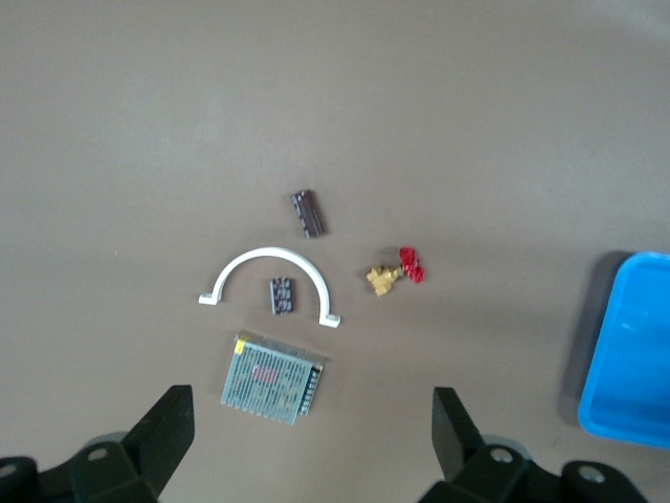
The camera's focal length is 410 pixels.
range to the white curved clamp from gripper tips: 39.8 centimeters.
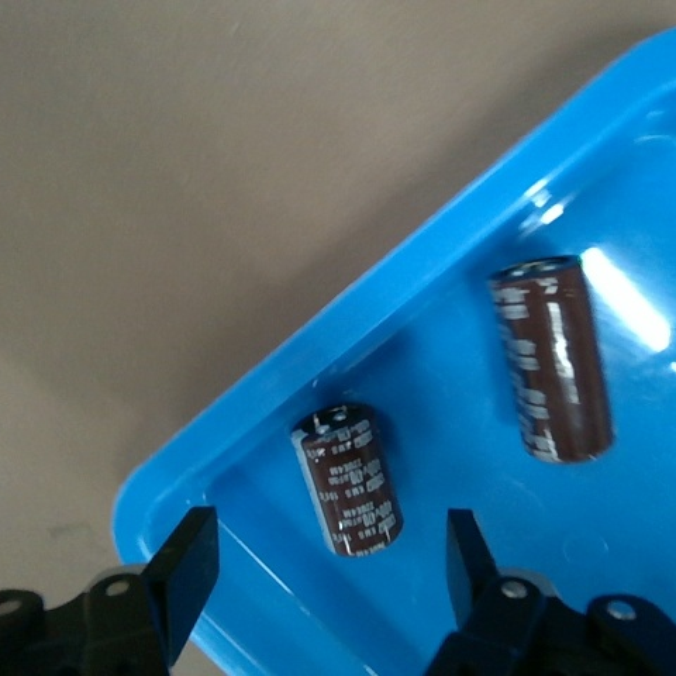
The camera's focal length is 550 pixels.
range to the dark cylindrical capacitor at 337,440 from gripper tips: 3.4 centimeters.
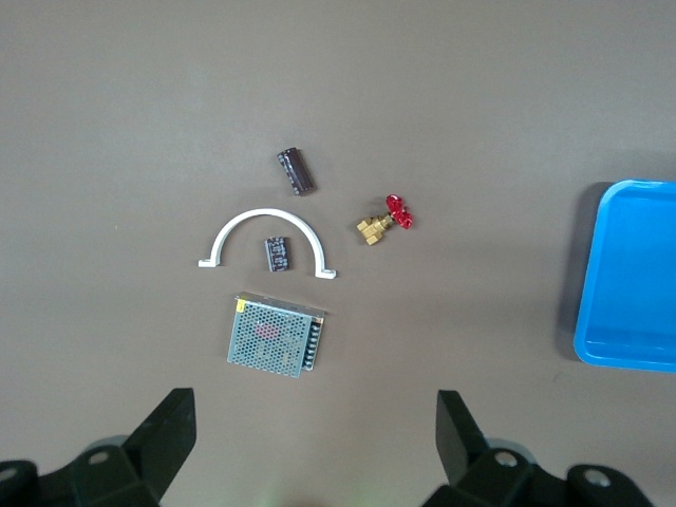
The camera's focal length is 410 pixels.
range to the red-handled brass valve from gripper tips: 42.3 centimeters.
